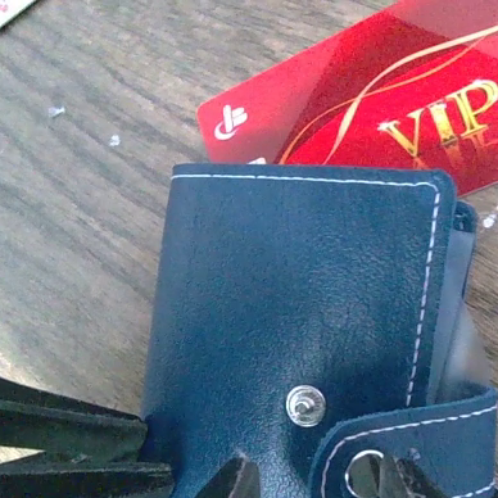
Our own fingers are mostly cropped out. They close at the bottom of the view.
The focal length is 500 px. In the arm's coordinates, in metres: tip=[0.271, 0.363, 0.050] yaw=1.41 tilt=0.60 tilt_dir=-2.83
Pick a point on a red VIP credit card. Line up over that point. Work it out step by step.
Red VIP credit card: pixel (429, 84)
Where the gripper would land: (319, 488)
Error right in the image: about 0.020 m
Error up in the image: about 0.093 m
Image right, in the arm's axes = (cos(yaw), sin(yaw)) = (cos(1.41), sin(1.41)) = (0.160, 0.987)
Image up, in the arm's axes = (-sin(yaw), cos(yaw)) = (-0.987, 0.160)
Move = error right * image right + error up * image up = 0.020 * (0.160, 0.987) + 0.093 * (-0.987, 0.160) = (-0.089, 0.035) m
Goal = tip + move = (0.271, 0.363) + (-0.089, 0.035) = (0.182, 0.398) m
Length of the move = sqrt((-0.089)^2 + 0.035^2) = 0.096 m
Already lined up (within 0.02 m)? 0.096 >= 0.02, so no
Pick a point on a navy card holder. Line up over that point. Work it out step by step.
Navy card holder: pixel (315, 340)
Where the gripper would land: (319, 488)
Error right in the image: about -0.004 m
Error up in the image: about 0.029 m
Image right, in the arm's axes = (cos(yaw), sin(yaw)) = (cos(1.41), sin(1.41)) = (0.160, 0.987)
Image up, in the arm's axes = (-sin(yaw), cos(yaw)) = (-0.987, 0.160)
Move = error right * image right + error up * image up = -0.004 * (0.160, 0.987) + 0.029 * (-0.987, 0.160) = (-0.029, 0.001) m
Goal = tip + move = (0.271, 0.363) + (-0.029, 0.001) = (0.242, 0.364) m
Length of the move = sqrt((-0.029)^2 + 0.001^2) = 0.029 m
Already lined up (within 0.02 m)? 0.029 >= 0.02, so no
